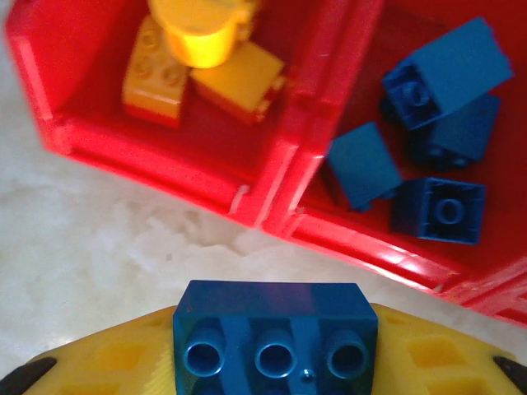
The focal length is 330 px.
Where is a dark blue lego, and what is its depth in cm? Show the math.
Location: (361, 164)
Opposite edges: (346, 134), (378, 197)
Size in the image = √((378 − 346)² + (197 − 134)²) = 71 px
Actual size ≈ 3.8 cm
Distance from the camera = focal length × actual size / size in the image = 330 × 3.8 / 71 = 17.7 cm
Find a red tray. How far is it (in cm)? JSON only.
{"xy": [255, 176], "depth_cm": 15.3}
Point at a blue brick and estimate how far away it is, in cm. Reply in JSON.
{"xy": [454, 141], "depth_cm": 17.7}
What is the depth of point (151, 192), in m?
0.200
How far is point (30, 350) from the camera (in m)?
0.193
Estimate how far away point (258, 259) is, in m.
0.204
